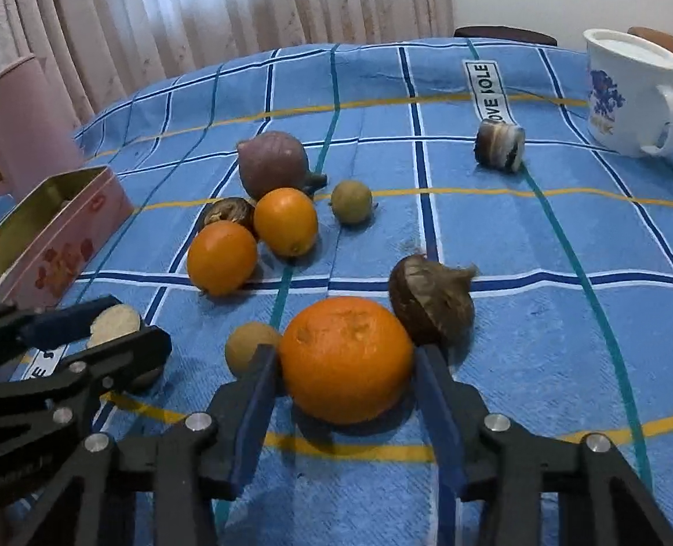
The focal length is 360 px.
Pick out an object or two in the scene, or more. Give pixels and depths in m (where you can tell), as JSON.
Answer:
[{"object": "slice", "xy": [111, 322], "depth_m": 0.143}, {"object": "large orange", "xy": [346, 360], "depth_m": 0.105}, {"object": "pink jug", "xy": [15, 123]}]

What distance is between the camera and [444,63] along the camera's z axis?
304 millimetres

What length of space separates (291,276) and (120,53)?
3.820 feet

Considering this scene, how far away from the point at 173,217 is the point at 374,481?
0.750 feet

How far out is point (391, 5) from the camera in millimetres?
1540

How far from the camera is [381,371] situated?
0.349 ft

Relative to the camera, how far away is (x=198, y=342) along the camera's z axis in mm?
164

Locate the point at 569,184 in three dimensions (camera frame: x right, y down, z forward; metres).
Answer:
(0.160, -0.060, 0.202)

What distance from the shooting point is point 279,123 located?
342 millimetres

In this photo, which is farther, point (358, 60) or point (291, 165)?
point (358, 60)

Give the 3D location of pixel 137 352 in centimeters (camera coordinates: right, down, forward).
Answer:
(-8.2, 3.3, 12.8)

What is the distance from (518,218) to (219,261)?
166 millimetres

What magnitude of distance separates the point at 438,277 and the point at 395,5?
207.3cm

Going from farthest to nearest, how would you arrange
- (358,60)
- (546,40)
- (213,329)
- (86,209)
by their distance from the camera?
1. (546,40)
2. (358,60)
3. (86,209)
4. (213,329)

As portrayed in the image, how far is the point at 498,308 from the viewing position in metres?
0.145

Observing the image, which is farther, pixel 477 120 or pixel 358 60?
pixel 358 60

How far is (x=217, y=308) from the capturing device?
178 millimetres

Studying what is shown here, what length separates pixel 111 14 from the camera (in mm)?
727
